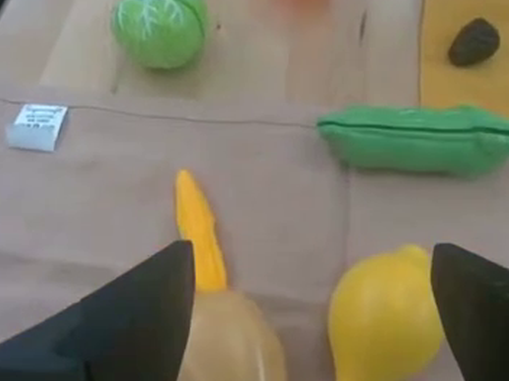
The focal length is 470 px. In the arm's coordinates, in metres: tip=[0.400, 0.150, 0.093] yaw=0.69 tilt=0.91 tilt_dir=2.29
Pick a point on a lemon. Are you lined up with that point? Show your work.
Lemon: pixel (386, 323)
Where the gripper would land if lowered straight down: (308, 362)
Offset right in the picture ≈ 0.026 m
Offset up in the picture ≈ 0.005 m
Picture right, in the arm's axes = (cos(yaw), sin(yaw)) = (cos(0.69), sin(0.69)) = (0.771, 0.637)
Picture up, in the arm's axes = (-sin(yaw), cos(yaw)) = (-0.637, 0.771)
Move = offset right × picture right + offset up × picture up = 0.026 × (0.771, 0.637) + 0.005 × (-0.637, 0.771) = (0.017, 0.020) m
Target = tip + move = (0.400, 0.150) + (0.017, 0.020) = (0.417, 0.170) m
Distance to move = √(0.017² + 0.020²) = 0.026 m
Lined up (within 0.02 m)? 0.026 ≥ 0.02, so no
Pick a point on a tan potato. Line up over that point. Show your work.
Tan potato: pixel (231, 368)
Where the gripper would land if lowered straight down: (308, 362)
Offset right in the picture ≈ -0.028 m
Offset up in the picture ≈ -0.008 m
Picture right, in the arm's axes = (cos(yaw), sin(yaw)) = (cos(0.69), sin(0.69)) = (0.771, 0.637)
Picture up, in the arm's axes = (-sin(yaw), cos(yaw)) = (-0.637, 0.771)
Move = offset right × picture right + offset up × picture up = -0.028 × (0.771, 0.637) + (-0.008) × (-0.637, 0.771) = (-0.016, -0.024) m
Target = tip + move = (0.400, 0.150) + (-0.016, -0.024) = (0.384, 0.126) m
Distance to move = √((-0.016)² + (-0.024)²) = 0.029 m
Lined up already (within 0.02 m)? 0.029 ≥ 0.02, so no
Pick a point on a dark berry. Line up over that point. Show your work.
Dark berry: pixel (476, 39)
Where the gripper would land if lowered straight down: (308, 362)
Offset right in the picture ≈ 0.098 m
Offset up in the picture ≈ 0.168 m
Picture right, in the arm's axes = (cos(yaw), sin(yaw)) = (cos(0.69), sin(0.69)) = (0.771, 0.637)
Picture up, in the arm's axes = (-sin(yaw), cos(yaw)) = (-0.637, 0.771)
Move = offset right × picture right + offset up × picture up = 0.098 × (0.771, 0.637) + 0.168 × (-0.637, 0.771) = (-0.031, 0.192) m
Target = tip + move = (0.400, 0.150) + (-0.031, 0.192) = (0.369, 0.342) m
Distance to move = √((-0.031)² + 0.192²) = 0.194 m
Lined up already (within 0.02 m)? 0.194 ≥ 0.02, so no
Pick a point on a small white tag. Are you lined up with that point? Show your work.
Small white tag: pixel (38, 128)
Where the gripper would land if lowered straight down: (308, 362)
Offset right in the picture ≈ -0.140 m
Offset up in the picture ≈ 0.118 m
Picture right, in the arm's axes = (cos(yaw), sin(yaw)) = (cos(0.69), sin(0.69)) = (0.771, 0.637)
Picture up, in the arm's axes = (-sin(yaw), cos(yaw)) = (-0.637, 0.771)
Move = offset right × picture right + offset up × picture up = -0.140 × (0.771, 0.637) + 0.118 × (-0.637, 0.771) = (-0.183, 0.002) m
Target = tip + move = (0.400, 0.150) + (-0.183, 0.002) = (0.217, 0.152) m
Distance to move = √((-0.183)² + 0.002²) = 0.183 m
Lined up (within 0.02 m)? 0.183 ≥ 0.02, so no
